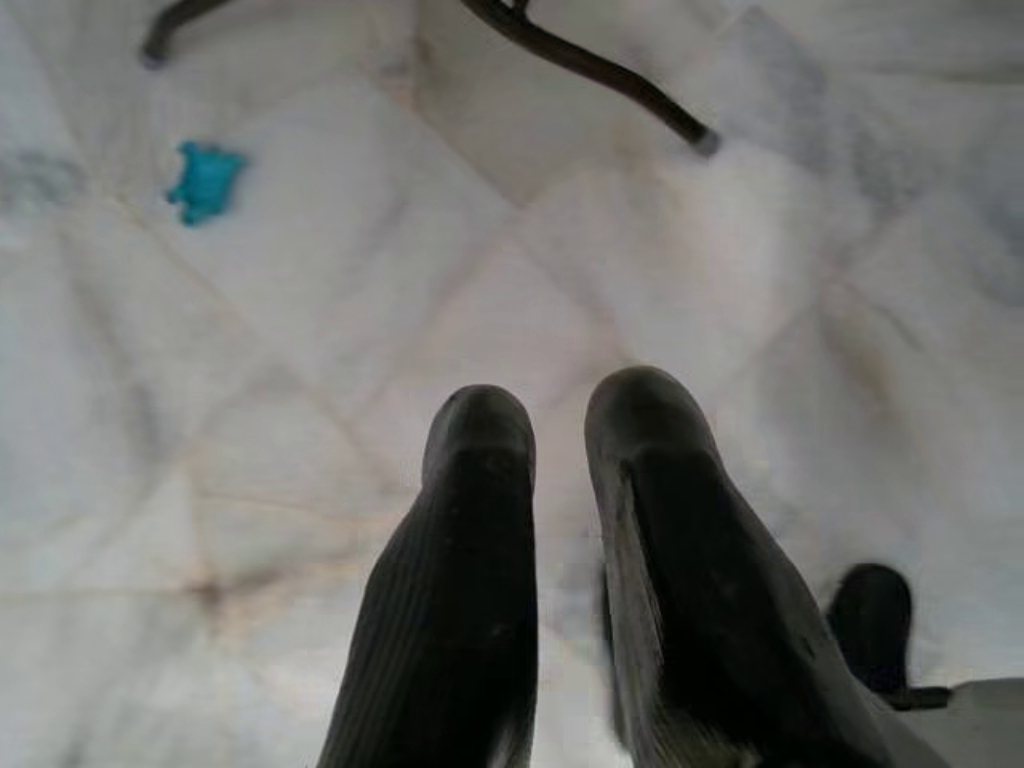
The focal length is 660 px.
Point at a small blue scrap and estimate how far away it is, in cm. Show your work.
Pixel: (205, 178)
Endpoints: (178, 178), (233, 196)
Apparent size = sqrt((233 - 178)**2 + (196 - 178)**2) = 58 px
Physical size ~ 6.9 cm
Distance = focal length * physical size / apparent size = 660 * 6.9 / 58 = 78.5 cm
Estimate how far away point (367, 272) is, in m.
0.71
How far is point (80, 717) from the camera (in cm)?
68.5
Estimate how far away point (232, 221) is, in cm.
74.4
